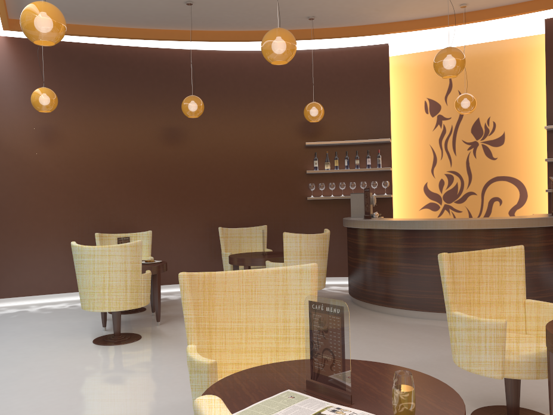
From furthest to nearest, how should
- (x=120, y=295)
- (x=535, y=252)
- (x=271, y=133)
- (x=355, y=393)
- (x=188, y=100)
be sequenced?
(x=271, y=133) > (x=188, y=100) > (x=535, y=252) > (x=120, y=295) > (x=355, y=393)

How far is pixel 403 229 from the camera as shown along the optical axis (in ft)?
19.6

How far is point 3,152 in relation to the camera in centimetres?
744

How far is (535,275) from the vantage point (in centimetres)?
569

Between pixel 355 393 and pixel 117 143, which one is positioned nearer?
pixel 355 393

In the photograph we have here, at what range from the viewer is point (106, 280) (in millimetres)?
4978

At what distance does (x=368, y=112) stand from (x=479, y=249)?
3.53m

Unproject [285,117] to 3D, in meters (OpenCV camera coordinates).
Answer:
(0.14, -1.46, 8.61)

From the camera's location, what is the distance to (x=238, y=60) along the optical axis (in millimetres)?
8534

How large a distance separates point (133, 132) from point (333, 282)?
399cm

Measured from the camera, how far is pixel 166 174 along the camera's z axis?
27.2 feet

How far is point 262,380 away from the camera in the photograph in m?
1.97

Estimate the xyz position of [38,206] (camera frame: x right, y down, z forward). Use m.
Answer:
(-3.44, -0.01, 7.62)

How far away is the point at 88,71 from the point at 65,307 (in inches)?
136

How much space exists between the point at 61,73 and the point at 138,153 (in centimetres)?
158

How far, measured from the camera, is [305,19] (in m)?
7.77

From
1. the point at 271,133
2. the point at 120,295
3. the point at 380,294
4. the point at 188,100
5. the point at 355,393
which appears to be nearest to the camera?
the point at 355,393

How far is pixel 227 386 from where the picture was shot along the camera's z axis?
6.25 feet

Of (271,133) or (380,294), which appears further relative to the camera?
(271,133)

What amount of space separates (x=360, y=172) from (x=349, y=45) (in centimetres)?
211

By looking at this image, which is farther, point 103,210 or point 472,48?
point 472,48

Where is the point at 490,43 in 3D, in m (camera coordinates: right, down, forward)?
(3.40, -2.60, 8.50)

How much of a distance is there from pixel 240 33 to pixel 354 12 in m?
1.77
